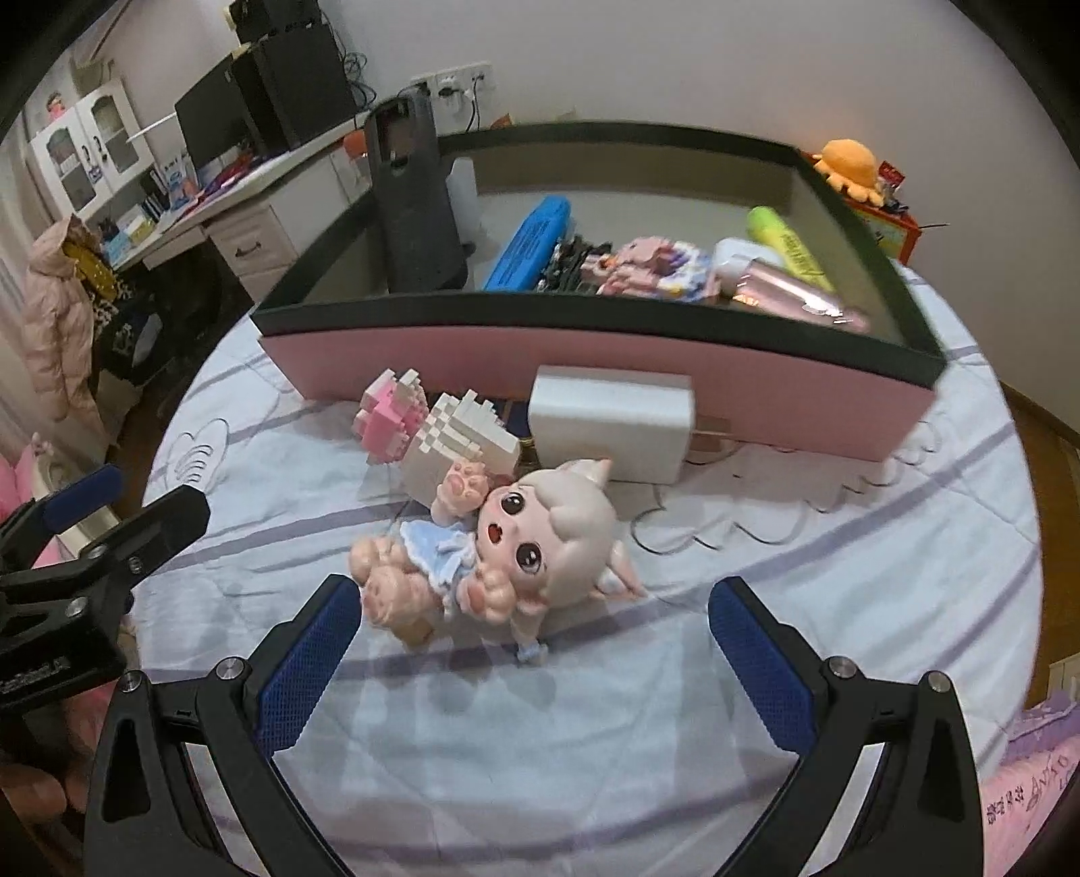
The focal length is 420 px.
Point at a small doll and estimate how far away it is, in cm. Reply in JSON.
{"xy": [514, 547], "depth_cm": 10.5}
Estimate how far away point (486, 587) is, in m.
0.099
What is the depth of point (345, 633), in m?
0.097
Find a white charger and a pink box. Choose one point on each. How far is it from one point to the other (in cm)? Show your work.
White charger: at (611, 422), depth ≈ 12.1 cm
Pink box: at (788, 401), depth ≈ 12.1 cm
Gap across the image ≈ 6.4 cm
Depth gap = 12.1 - 12.1 = 0.0 cm
Total distance = sqrt(gap across the image^2 + depth gap^2) = sqrt(6.4^2 + 0.0^2) = 6.4 cm
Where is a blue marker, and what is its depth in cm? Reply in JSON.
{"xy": [530, 240], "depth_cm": 20.5}
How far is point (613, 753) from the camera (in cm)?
9.9
